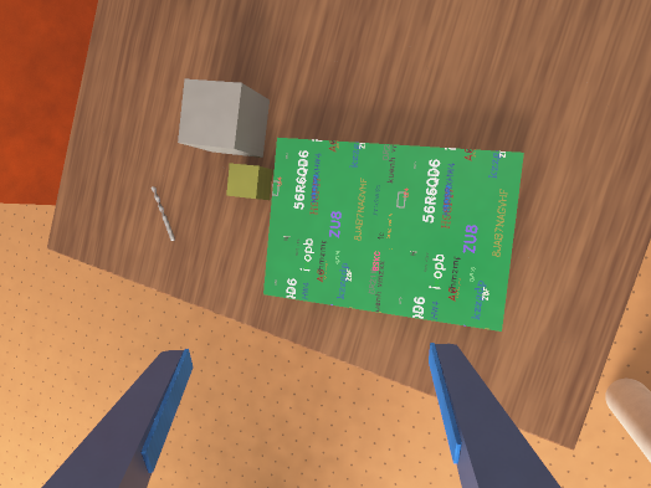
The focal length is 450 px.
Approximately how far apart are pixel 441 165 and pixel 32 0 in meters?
0.717

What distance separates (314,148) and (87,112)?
296 millimetres

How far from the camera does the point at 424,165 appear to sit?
0.399 m

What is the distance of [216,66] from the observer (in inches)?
19.19

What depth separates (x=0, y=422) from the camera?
1.547m

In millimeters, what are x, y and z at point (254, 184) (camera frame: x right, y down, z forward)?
(-69, -59, 446)

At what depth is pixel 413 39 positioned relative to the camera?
16.66 inches

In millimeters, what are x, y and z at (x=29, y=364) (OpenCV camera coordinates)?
(-942, 383, 1498)

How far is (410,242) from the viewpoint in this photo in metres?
0.406

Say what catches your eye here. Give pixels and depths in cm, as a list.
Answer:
- cube [249,181]: 44.7 cm
- book [394,229]: 41.0 cm

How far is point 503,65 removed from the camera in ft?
1.311

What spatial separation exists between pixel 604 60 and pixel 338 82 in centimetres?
23.9

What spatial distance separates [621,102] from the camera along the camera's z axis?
1.221 feet

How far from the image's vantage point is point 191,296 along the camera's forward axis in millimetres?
511
